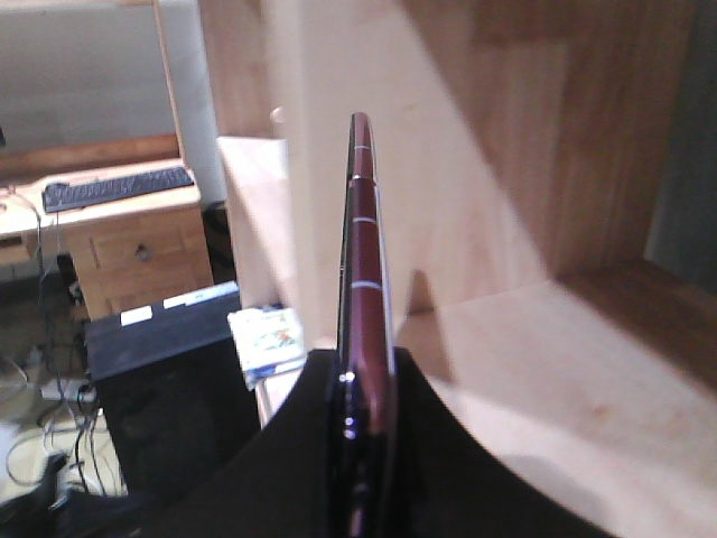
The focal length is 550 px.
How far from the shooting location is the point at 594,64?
37.7cm

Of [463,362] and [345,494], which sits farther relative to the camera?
[463,362]

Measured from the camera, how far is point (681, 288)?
17.72 inches

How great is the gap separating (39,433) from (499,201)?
194.5cm

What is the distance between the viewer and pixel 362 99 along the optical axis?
321mm

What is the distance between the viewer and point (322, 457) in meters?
0.076

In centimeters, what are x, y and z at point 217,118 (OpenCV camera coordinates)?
(-23.7, -21.5, 88.4)

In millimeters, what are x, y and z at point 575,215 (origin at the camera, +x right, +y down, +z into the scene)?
(162, -30, 438)

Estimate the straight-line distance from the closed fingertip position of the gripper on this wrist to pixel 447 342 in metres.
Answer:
0.282

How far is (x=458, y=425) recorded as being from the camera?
89 mm

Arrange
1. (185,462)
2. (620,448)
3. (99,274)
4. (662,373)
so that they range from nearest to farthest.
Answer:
(620,448), (662,373), (185,462), (99,274)

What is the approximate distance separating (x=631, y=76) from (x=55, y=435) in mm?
1992

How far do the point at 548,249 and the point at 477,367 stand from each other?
4.96 inches

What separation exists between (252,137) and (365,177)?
788 mm

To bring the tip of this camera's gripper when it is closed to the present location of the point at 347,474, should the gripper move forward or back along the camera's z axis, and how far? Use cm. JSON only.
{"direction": "back", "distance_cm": 4.0}

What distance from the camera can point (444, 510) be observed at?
6.5 centimetres

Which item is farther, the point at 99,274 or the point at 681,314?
the point at 99,274

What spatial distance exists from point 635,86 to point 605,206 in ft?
0.308

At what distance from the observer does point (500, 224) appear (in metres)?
0.410

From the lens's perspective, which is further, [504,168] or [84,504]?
[84,504]

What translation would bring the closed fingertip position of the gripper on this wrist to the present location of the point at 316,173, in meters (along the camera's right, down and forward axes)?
(-0.030, -0.078, 0.213)

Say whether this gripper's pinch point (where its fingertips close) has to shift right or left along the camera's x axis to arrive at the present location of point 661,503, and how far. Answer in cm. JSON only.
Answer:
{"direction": "right", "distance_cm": 14.2}

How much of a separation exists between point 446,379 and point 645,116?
247mm

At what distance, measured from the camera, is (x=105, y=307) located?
1.805m

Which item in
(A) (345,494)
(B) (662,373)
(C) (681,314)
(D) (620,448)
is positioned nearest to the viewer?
(A) (345,494)

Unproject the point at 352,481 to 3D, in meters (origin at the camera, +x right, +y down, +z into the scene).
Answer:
(-0.002, 0.034, 0.085)

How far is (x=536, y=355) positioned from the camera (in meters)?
0.381
